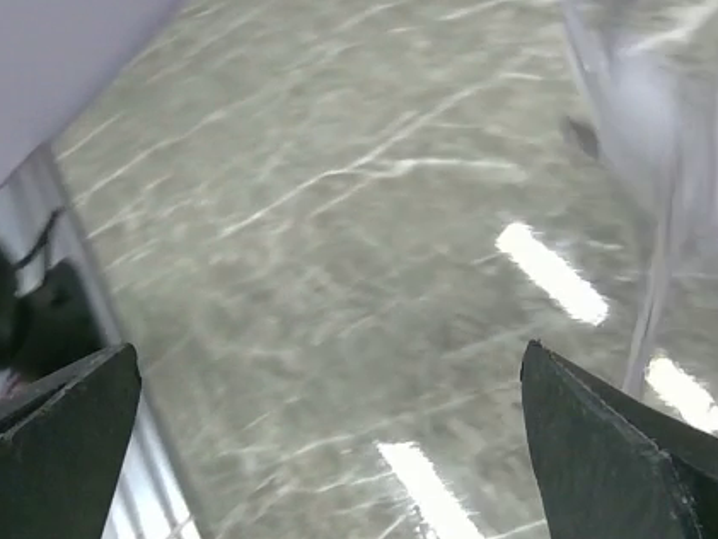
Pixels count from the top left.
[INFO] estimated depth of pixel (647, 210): 38 centimeters
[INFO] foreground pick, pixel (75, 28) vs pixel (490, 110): pixel (490, 110)
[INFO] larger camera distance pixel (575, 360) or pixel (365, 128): pixel (365, 128)
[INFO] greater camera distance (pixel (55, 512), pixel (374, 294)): pixel (374, 294)
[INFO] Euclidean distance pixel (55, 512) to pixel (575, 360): 31 centimeters
